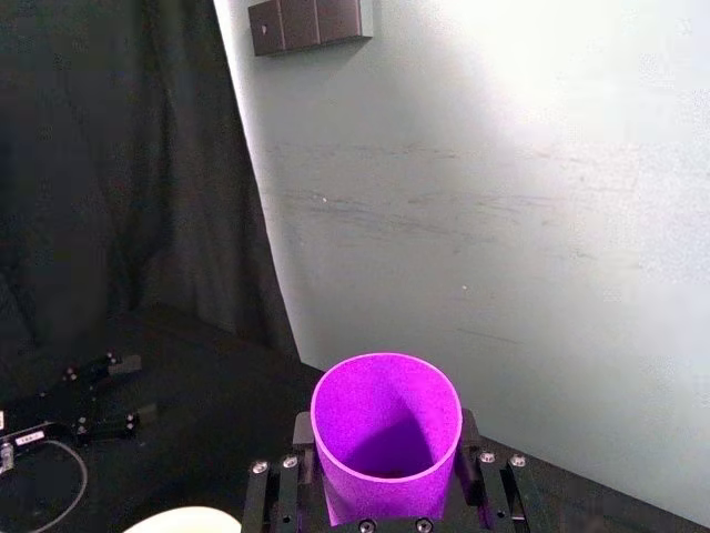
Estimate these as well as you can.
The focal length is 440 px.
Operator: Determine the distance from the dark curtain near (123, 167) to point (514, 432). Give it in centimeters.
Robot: Roughly 92.0 cm.
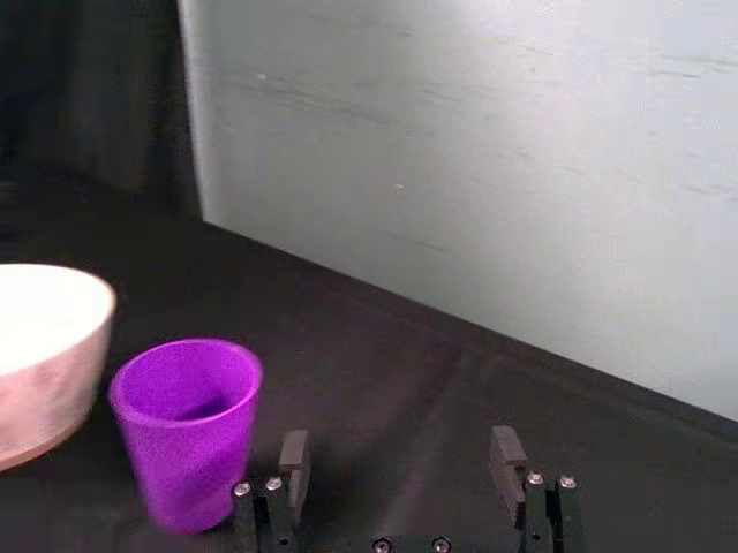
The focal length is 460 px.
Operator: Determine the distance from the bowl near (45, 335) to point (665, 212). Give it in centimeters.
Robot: Roughly 69.3 cm.
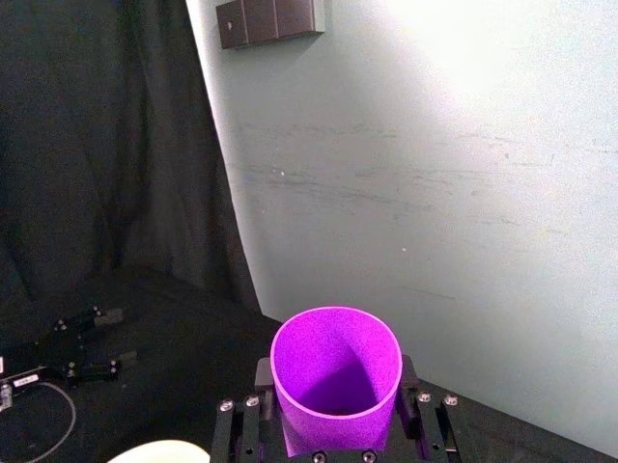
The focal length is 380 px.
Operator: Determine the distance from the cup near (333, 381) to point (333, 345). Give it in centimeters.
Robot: Roughly 1.8 cm.
